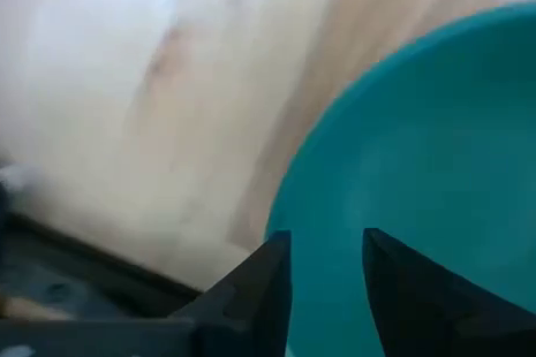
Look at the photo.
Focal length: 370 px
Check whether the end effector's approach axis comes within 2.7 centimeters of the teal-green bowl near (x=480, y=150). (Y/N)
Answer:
N
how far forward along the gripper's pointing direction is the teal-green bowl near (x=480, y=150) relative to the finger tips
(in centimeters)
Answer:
4.7 centimeters
